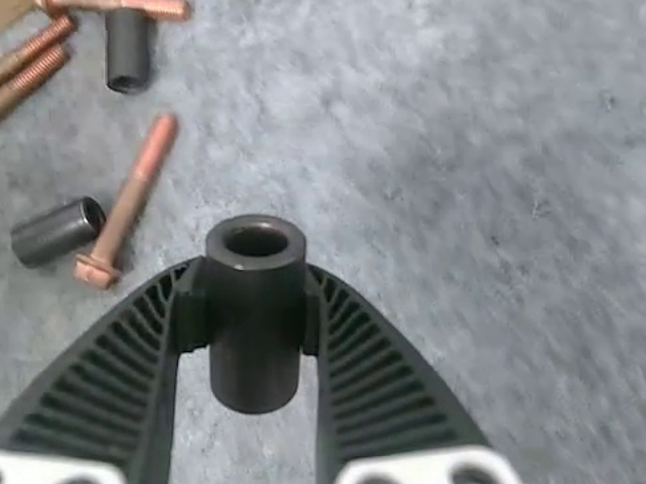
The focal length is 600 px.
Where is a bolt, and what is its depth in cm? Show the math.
Pixel: (132, 194)
Edge pixels: (89, 282), (177, 126)
Size in the image = √((177 - 89)² + (282 - 126)²) = 179 px
Physical size ≈ 7.2 cm
Depth = focal length · physical size / size in the image = 600 · 7.2 / 179 = 24.1 cm
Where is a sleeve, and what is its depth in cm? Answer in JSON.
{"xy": [253, 346], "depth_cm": 12.0}
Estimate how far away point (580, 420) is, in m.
0.186
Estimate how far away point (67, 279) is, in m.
0.250
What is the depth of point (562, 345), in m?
0.194
